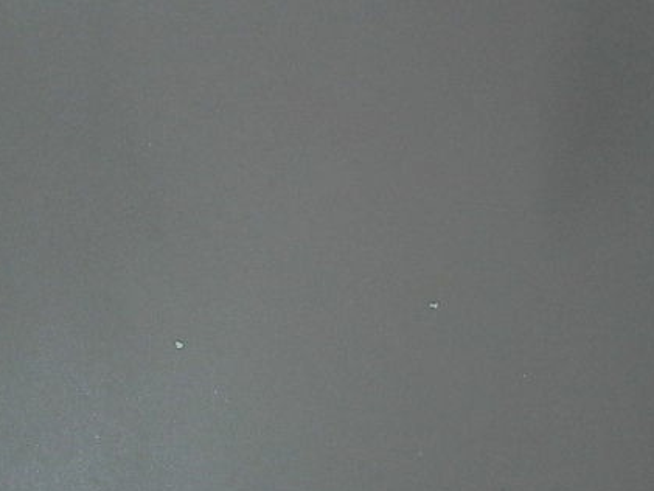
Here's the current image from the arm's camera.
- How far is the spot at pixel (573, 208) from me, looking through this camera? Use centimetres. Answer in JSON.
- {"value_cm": 29}
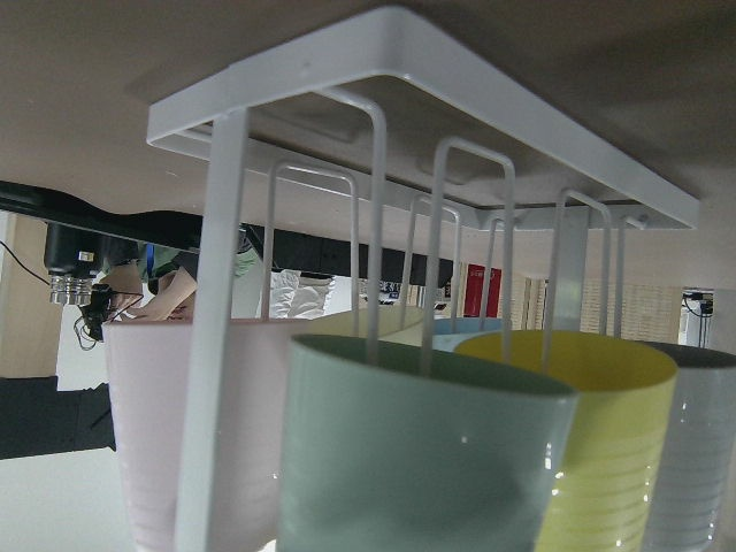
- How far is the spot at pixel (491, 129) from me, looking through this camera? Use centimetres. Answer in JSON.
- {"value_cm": 19}
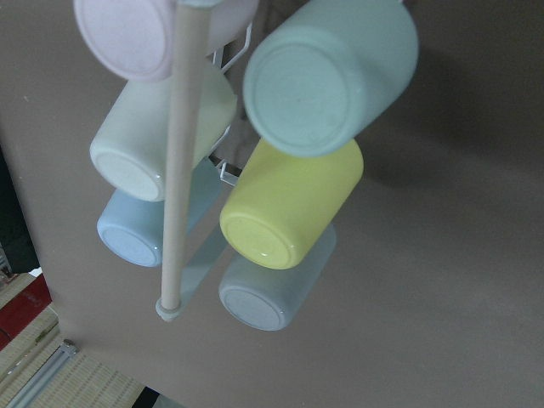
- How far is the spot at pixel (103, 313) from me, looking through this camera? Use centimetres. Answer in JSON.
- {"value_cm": 78}
